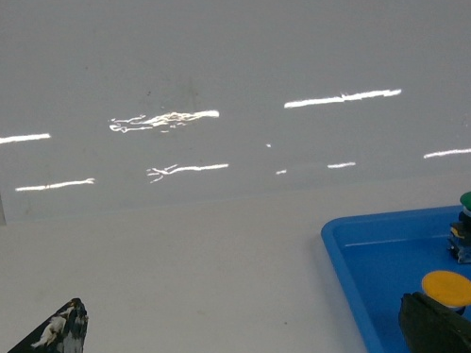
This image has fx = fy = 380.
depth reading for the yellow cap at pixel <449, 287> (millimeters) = 304
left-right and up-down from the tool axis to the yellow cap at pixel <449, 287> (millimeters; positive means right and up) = (+187, -129)
